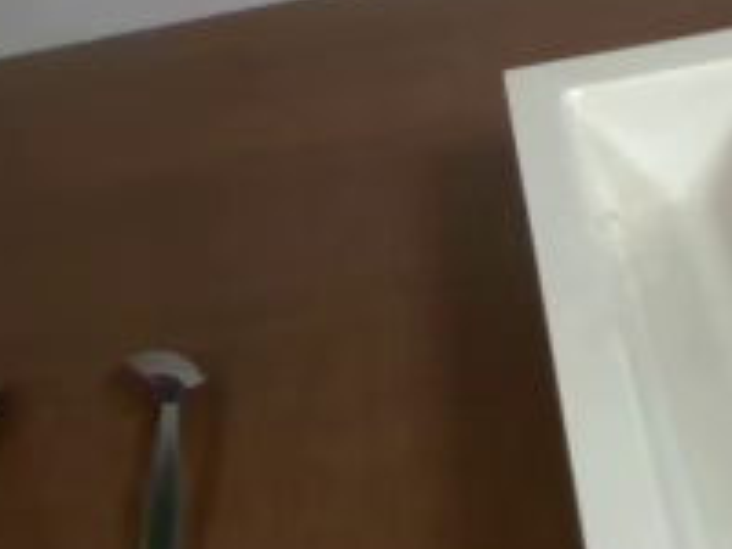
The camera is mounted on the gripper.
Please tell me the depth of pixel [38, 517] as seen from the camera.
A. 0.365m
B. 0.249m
A

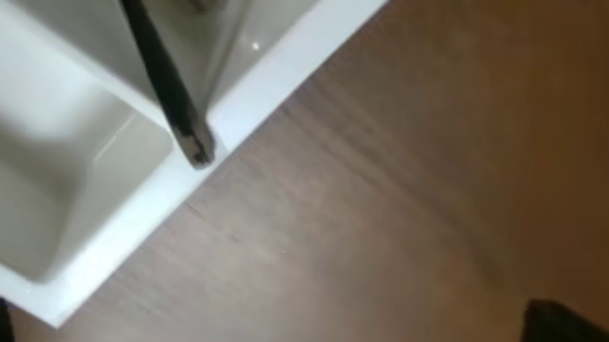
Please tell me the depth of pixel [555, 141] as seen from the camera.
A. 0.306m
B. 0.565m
A

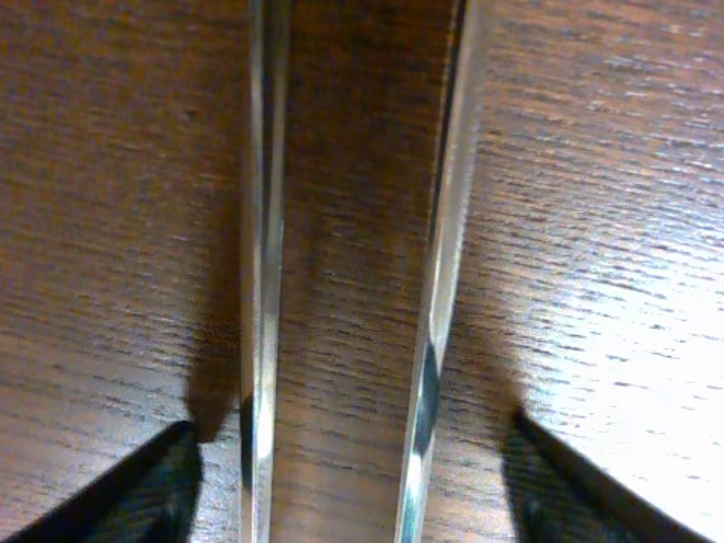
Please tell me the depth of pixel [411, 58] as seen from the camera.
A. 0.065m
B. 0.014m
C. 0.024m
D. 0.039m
A

